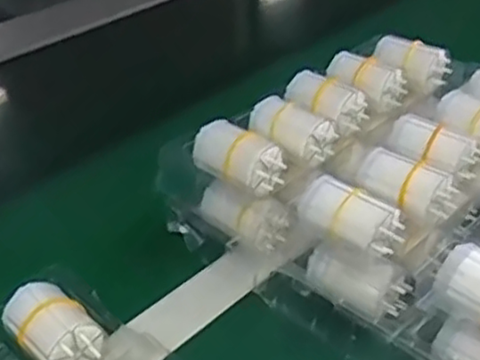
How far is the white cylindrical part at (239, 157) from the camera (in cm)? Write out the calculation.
Opposite edges: (194, 140), (284, 182)
Real size ≈ 6.9 cm
Apparent size = √((284 − 194)² + (182 − 140)²) = 99 px
Focal length ≈ 690 px
Distance = focal length × real size ÷ apparent size = 690 × 6.9 ÷ 99 = 48.1 cm
